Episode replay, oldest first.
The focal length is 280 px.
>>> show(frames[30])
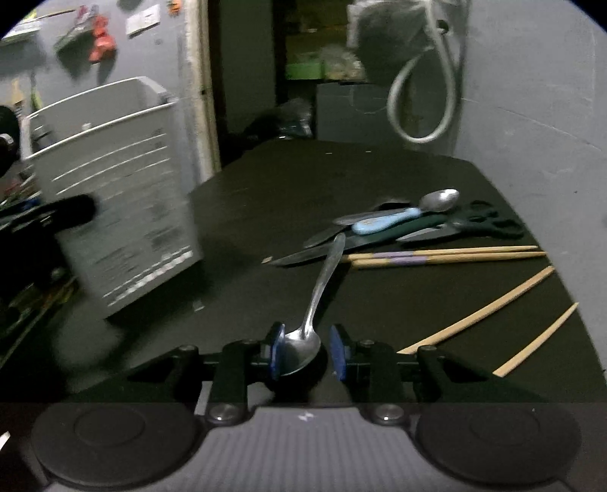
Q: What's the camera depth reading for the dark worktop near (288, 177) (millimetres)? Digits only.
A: 408
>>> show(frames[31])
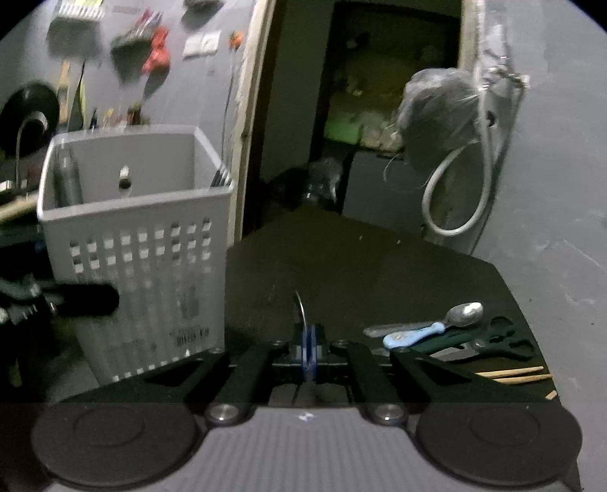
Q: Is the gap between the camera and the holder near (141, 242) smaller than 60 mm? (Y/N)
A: N
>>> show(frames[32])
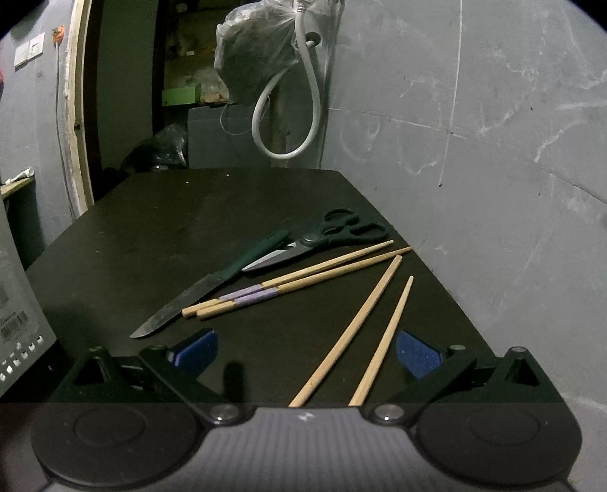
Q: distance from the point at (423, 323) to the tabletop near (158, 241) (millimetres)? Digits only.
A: 287
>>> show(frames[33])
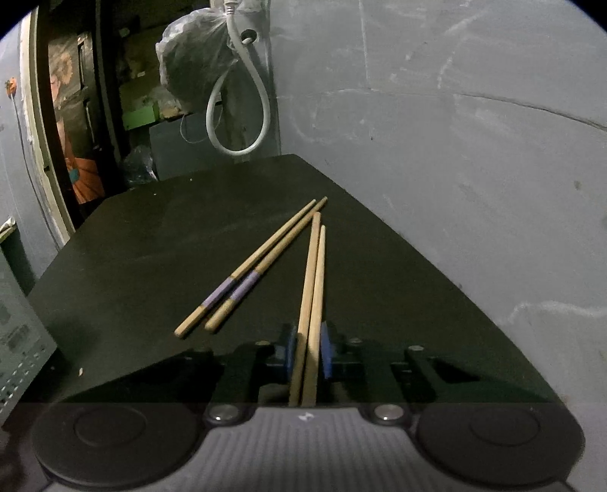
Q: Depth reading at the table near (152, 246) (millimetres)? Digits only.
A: 309
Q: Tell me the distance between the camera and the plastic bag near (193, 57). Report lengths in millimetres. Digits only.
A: 530
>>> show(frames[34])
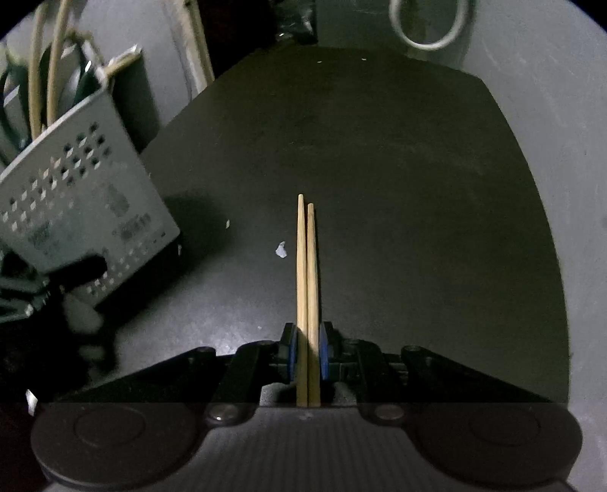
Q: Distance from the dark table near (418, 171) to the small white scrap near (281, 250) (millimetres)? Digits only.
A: 154
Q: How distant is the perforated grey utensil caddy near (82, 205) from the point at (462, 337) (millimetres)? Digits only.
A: 266
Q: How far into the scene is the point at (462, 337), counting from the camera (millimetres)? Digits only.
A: 167
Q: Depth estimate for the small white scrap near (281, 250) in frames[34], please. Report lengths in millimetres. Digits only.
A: 209
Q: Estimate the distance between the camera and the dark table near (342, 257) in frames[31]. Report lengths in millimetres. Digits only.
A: 442
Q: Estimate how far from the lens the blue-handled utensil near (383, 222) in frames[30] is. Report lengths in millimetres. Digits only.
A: 272
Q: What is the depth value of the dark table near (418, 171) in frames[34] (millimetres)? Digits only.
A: 247
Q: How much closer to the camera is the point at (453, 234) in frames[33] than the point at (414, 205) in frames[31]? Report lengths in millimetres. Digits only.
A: 868
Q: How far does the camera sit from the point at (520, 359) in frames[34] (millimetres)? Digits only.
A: 153
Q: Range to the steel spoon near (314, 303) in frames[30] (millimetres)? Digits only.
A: 188
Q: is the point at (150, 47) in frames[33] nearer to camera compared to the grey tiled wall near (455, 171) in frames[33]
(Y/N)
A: N
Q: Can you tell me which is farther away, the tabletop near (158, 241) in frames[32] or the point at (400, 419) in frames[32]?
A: tabletop near (158, 241) in frames[32]
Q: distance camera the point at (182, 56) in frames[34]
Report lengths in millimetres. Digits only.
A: 711
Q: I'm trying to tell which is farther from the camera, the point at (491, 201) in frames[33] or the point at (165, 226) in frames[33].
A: point at (165, 226) in frames[33]
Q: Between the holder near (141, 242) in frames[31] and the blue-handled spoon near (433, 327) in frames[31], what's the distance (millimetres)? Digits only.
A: 287
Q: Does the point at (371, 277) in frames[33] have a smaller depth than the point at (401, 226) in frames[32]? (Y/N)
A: Y
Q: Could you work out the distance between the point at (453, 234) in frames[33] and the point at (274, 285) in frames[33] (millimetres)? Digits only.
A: 163
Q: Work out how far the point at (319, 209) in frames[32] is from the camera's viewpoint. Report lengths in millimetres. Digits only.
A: 398
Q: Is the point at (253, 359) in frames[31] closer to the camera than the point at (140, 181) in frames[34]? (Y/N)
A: Y
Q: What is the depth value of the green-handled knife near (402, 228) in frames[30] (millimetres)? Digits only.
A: 268
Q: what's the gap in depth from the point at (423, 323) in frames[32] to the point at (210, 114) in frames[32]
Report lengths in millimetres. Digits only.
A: 801
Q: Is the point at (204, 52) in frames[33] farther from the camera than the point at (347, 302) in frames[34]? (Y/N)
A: Y
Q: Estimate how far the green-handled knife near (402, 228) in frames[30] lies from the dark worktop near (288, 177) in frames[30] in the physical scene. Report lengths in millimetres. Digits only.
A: 208
